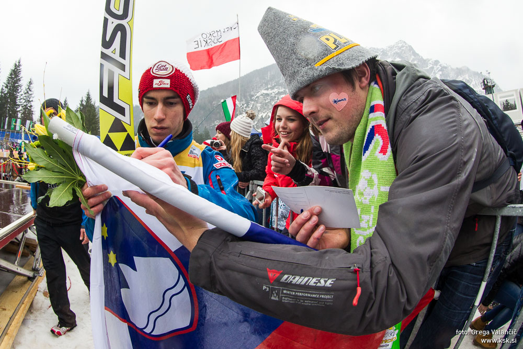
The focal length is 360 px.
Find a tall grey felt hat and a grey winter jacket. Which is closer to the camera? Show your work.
Tall grey felt hat: at (307, 49), depth ≈ 107.4 cm
Grey winter jacket: at (401, 224), depth ≈ 78.0 cm
Depths: 78.0 < 107.4
Closer: grey winter jacket
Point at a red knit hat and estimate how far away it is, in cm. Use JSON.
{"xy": [170, 82], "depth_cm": 149.9}
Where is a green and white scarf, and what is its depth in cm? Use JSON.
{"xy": [370, 166], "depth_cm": 101.1}
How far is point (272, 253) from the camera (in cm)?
78.0
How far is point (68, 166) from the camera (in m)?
1.010
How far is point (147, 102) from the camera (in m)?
1.521
